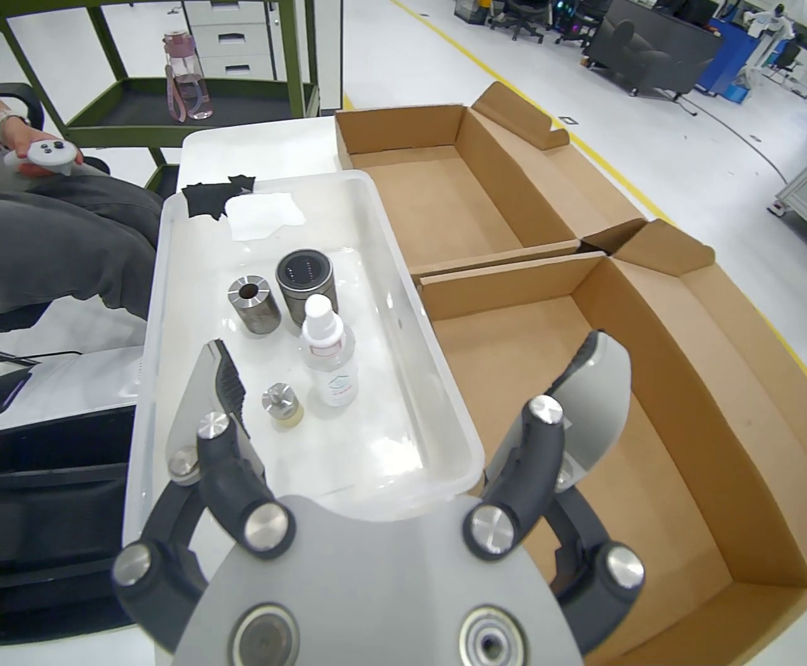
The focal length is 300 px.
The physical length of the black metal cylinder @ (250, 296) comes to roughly 6.0 cm.
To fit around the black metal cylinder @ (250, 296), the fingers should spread 3.4 cm.
